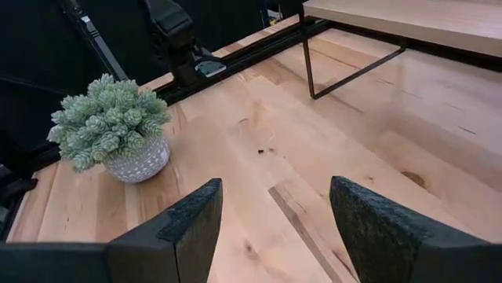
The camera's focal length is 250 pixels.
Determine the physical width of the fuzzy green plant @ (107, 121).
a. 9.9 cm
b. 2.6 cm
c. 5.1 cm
a.
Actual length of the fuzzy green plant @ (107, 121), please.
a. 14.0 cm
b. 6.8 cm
a.
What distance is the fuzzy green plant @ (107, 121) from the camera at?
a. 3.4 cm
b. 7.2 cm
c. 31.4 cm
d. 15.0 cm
c.
